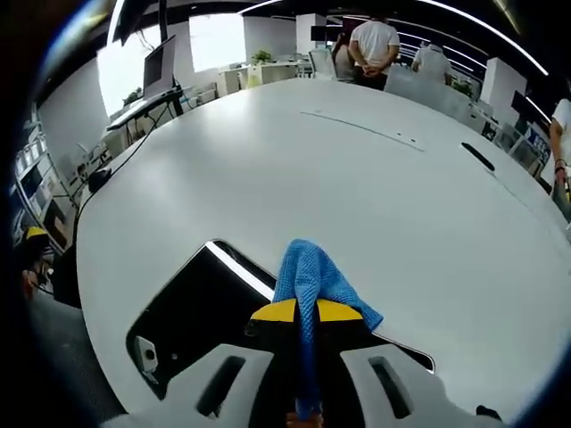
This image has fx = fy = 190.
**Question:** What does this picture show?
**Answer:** A gripper holds a blue cloth over a dark, glossy flat object on a large white table in an office.

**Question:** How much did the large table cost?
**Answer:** I can't tell the table's price from the photo.

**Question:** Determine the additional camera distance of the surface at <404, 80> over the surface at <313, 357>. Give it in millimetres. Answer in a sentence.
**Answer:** The surface at <404, 80> is farther by 539 mm.

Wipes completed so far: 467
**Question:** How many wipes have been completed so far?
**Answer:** So far, 467 wipes have been completed.

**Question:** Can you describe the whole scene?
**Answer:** This is a wide, curved view of a bright office with a big white table in the foreground, where a gripper with yellow tips holds a blue cloth above a black, shiny flat object. A few people are in the background, along with desks, a monitor and some green plants. Long strip lights run across the dark ceiling, and bright windows are on the left.

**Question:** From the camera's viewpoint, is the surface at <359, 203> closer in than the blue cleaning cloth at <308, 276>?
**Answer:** no

